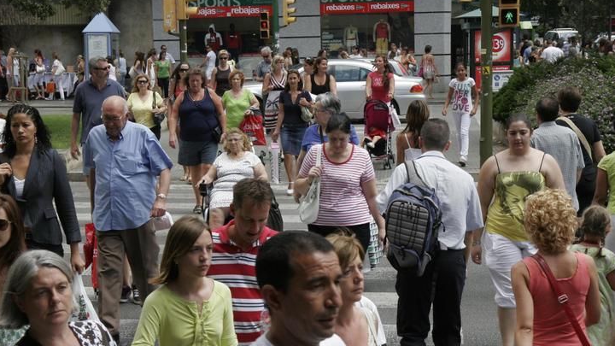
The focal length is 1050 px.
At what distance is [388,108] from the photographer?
1726 cm

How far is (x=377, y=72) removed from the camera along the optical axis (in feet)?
56.1

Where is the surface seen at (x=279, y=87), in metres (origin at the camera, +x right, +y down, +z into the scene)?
(-0.43, -1.32, 16.18)

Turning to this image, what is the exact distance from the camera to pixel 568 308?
5.21 m

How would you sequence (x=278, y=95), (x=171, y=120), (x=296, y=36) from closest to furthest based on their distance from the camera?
(x=171, y=120) < (x=278, y=95) < (x=296, y=36)

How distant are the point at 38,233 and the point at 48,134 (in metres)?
0.79

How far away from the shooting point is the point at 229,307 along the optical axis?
5.06 meters

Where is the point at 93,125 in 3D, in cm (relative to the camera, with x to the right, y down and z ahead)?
(-228, -51, 1113)

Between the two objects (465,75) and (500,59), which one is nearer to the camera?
(465,75)

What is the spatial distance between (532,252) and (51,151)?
135 inches

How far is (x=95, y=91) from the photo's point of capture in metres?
11.2

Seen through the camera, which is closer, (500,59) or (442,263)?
(442,263)

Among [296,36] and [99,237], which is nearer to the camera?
[99,237]

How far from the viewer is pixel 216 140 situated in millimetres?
12946

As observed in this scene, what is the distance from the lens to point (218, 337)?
195 inches

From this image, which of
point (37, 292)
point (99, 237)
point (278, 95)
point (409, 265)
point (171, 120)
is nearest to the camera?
point (37, 292)

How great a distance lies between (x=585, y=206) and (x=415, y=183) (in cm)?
349

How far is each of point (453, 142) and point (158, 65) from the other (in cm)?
1252

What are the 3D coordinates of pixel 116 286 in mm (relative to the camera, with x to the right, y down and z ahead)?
(-1427, 849, 7813)

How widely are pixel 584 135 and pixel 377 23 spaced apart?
94.0 feet

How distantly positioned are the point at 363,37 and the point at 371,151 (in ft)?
68.3

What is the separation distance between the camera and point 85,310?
5.55 metres

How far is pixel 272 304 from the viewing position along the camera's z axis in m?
3.20
